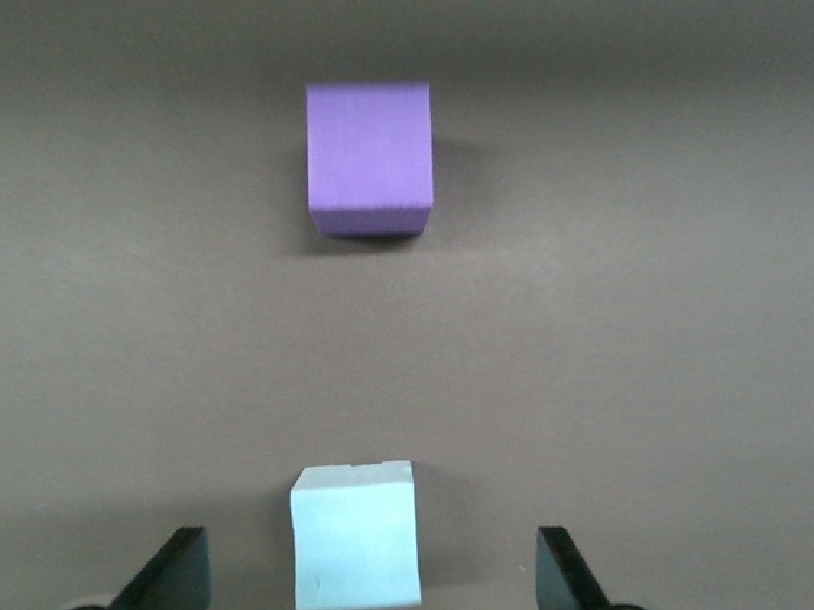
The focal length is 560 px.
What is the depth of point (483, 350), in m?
0.34
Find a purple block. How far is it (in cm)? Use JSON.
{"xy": [367, 155], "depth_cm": 28.5}
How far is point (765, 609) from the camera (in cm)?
34.2
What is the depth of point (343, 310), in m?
0.34
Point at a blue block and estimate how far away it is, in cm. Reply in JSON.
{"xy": [353, 538], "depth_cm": 27.4}
